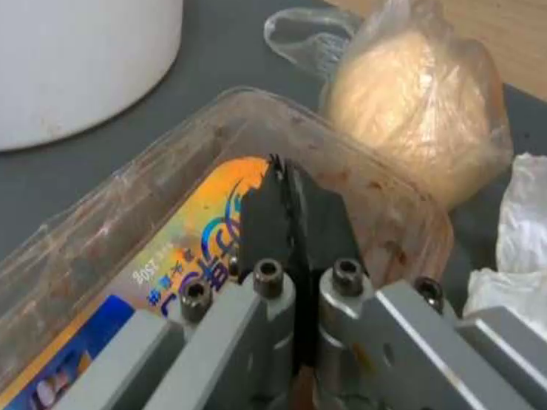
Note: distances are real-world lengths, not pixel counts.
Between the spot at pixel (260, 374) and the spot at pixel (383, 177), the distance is 9.8 centimeters.
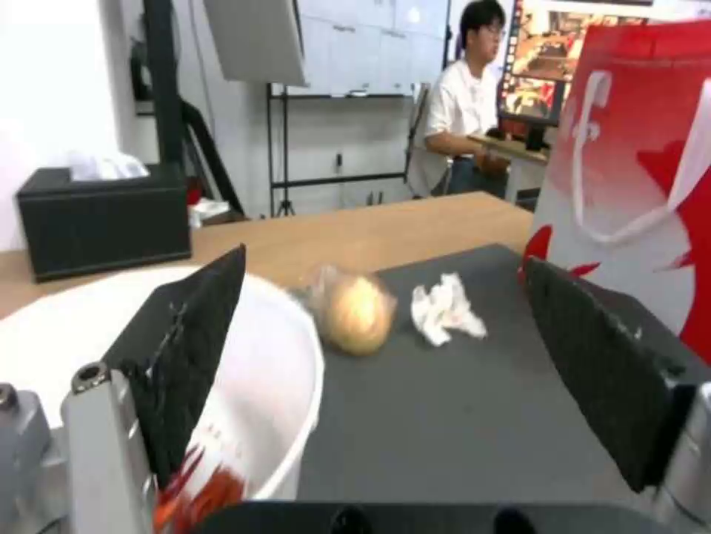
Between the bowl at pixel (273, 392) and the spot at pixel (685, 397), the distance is 25.2 centimeters.
